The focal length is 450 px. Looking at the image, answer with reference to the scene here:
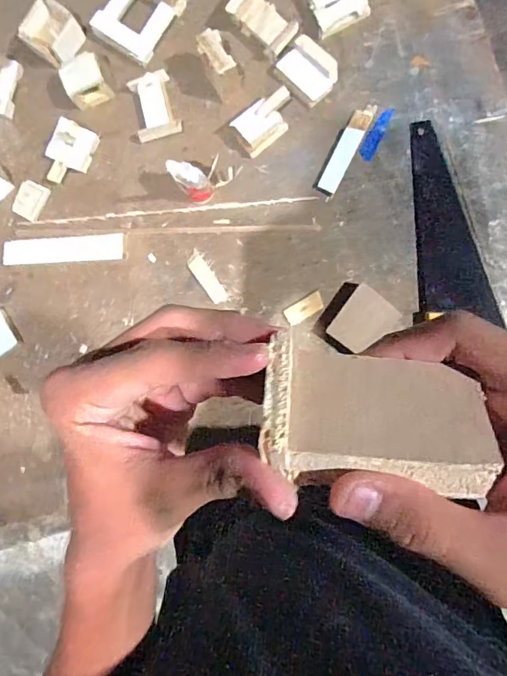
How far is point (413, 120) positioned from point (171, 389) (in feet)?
1.925

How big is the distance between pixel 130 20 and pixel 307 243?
0.445m

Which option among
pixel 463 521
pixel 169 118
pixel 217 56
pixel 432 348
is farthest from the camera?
pixel 169 118

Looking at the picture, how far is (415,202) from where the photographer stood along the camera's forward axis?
63.2 centimetres

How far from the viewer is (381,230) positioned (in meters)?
0.644

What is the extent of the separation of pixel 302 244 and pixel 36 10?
549 mm

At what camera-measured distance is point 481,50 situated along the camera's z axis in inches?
24.36

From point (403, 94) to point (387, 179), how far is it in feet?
0.397

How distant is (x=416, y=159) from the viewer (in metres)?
0.630

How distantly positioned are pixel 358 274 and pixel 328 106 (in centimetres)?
25.5

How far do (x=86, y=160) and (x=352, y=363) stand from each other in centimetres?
68.5

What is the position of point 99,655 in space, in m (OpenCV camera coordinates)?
(-0.087, 0.179, 0.262)

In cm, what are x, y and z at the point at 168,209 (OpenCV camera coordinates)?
(-13.2, -20.1, 70.5)

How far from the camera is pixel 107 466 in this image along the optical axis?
198 millimetres

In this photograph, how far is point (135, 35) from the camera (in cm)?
69.3

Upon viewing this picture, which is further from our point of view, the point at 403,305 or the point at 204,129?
the point at 204,129

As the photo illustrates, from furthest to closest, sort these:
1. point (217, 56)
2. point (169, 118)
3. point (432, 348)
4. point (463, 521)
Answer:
point (169, 118) > point (217, 56) > point (432, 348) > point (463, 521)

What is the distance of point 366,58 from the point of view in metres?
0.641

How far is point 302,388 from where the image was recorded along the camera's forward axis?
0.580 ft

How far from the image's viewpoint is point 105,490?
0.651ft

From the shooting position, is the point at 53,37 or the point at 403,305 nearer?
the point at 403,305

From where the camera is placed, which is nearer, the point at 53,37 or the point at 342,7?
the point at 342,7

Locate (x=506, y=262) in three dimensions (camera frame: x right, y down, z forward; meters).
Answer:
(0.340, -0.101, 0.604)
